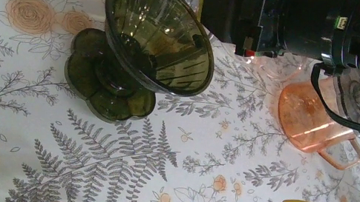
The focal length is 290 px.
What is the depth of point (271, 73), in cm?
42.8
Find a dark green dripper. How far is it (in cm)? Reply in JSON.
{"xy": [151, 35], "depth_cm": 25.3}
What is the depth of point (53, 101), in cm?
24.6
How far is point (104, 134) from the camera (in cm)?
26.3
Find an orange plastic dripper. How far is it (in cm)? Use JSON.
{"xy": [306, 125], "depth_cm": 39.5}
